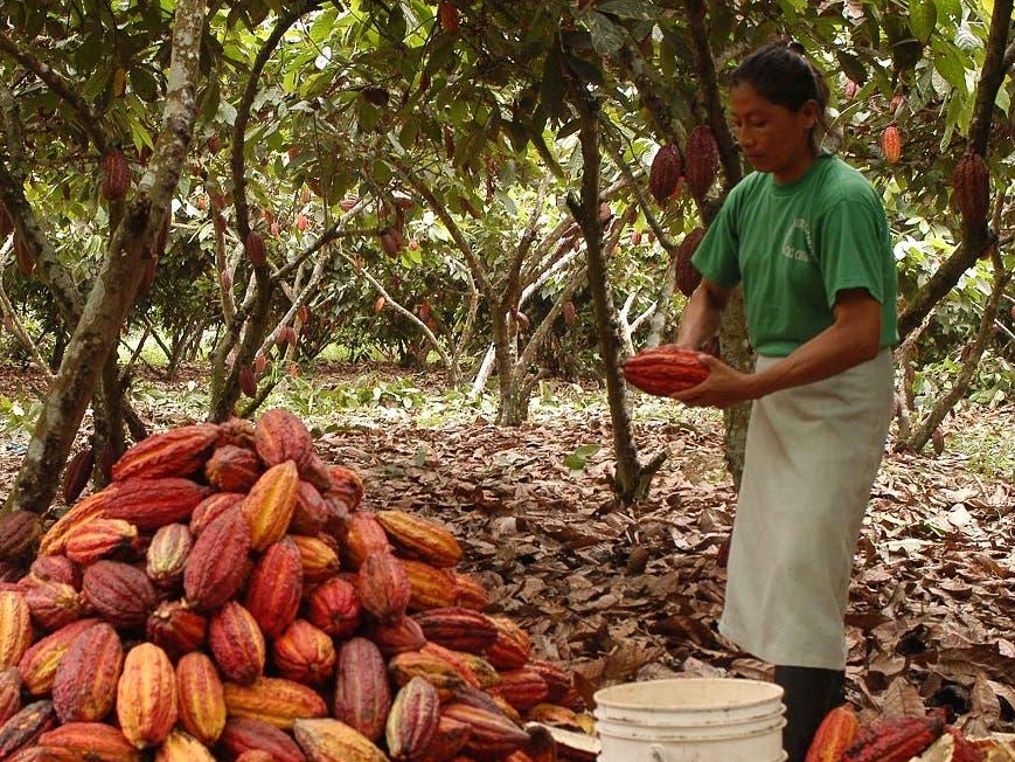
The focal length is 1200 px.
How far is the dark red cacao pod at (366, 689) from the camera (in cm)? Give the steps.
Opposite edges: (369, 639), (360, 734)
Real size ~ 14.4 cm
Size in pixels = sqrt((369 - 360)**2 + (734 - 639)**2) = 95 px
Distance from the camera = focal length * real size / size in pixels = 1200 * 14.4 / 95 = 181.9 cm
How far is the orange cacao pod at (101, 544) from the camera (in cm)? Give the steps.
Opposite edges: (64, 553), (136, 526)
Real size ~ 12.9 cm
Size in pixels = sqrt((136 - 64)**2 + (553 - 526)**2) = 77 px
Distance from the camera = focal length * real size / size in pixels = 1200 * 12.9 / 77 = 201.0 cm
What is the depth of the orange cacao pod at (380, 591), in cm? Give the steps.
Opposite edges: (383, 550), (383, 623)
Real size ~ 11.8 cm
Size in pixels = 623 - 550 = 73 px
Distance from the camera = focal length * real size / size in pixels = 1200 * 11.8 / 73 = 194.0 cm
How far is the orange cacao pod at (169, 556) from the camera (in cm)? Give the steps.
Opposite edges: (181, 523), (160, 587)
Real size ~ 10.8 cm
Size in pixels = sqrt((181 - 160)**2 + (587 - 523)**2) = 67 px
Distance from the camera = focal length * real size / size in pixels = 1200 * 10.8 / 67 = 193.4 cm
